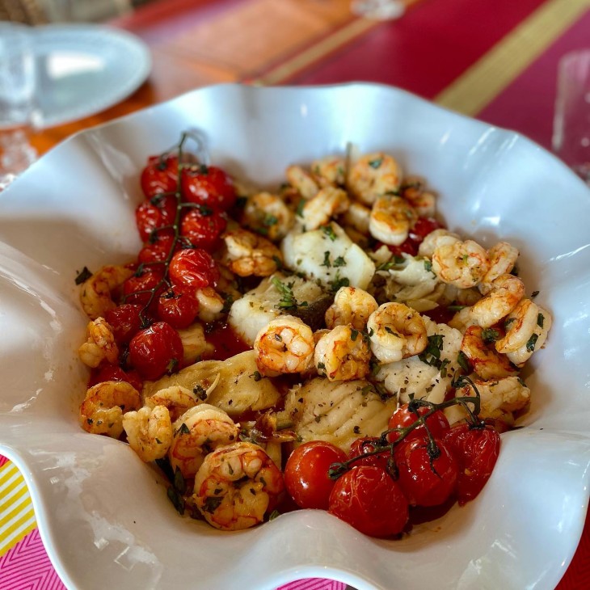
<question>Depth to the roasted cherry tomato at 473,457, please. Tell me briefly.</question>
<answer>42.4 cm from the camera.</answer>
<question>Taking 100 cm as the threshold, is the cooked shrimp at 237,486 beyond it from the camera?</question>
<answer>no</answer>
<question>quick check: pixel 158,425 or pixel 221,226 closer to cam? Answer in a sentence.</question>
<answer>Pixel 158,425 is closer.</answer>
